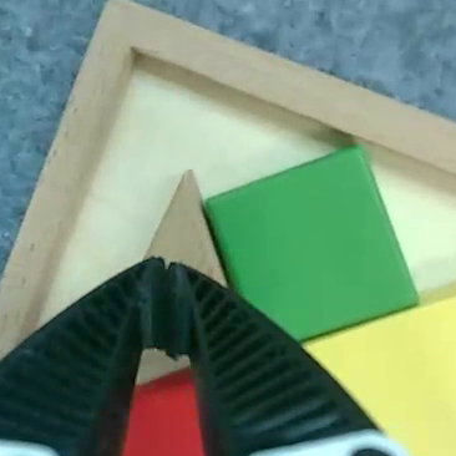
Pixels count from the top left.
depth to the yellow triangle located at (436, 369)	11.3cm
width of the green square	3.5cm
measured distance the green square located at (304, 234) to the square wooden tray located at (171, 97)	4.3cm
